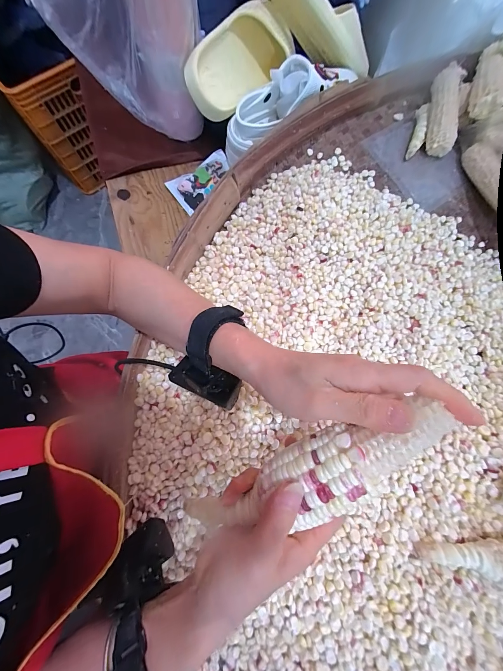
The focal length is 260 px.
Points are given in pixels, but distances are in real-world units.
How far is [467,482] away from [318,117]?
50.8cm

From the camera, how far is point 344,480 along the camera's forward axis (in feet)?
0.518

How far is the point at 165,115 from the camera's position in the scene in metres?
0.403

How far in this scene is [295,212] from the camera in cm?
37.7

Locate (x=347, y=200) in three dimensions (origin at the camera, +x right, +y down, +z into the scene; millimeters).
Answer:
(144, -201, 388)

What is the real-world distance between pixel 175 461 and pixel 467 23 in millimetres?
753

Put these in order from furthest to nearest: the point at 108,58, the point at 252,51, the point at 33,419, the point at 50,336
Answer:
the point at 50,336 > the point at 252,51 > the point at 108,58 > the point at 33,419

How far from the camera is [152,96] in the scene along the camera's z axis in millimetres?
379

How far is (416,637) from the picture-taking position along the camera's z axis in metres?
0.245

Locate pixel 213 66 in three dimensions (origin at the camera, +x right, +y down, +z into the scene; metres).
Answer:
(-0.055, -0.386, 0.373)

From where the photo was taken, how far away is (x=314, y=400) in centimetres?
16.2

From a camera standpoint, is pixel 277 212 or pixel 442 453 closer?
pixel 442 453

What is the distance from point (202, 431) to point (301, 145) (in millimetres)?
449

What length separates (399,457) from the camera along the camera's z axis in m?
0.158

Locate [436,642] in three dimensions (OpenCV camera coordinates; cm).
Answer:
(17.2, 28.6, 24.2)

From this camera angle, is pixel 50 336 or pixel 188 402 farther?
pixel 50 336

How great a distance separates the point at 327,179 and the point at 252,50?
0.806 feet

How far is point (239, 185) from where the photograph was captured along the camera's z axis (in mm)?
361

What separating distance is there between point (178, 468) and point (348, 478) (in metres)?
0.210

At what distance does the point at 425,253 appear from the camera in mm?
383

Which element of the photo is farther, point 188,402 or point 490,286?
point 490,286

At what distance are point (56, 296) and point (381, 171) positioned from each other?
486mm

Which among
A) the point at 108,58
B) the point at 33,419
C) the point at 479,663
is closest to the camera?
the point at 33,419
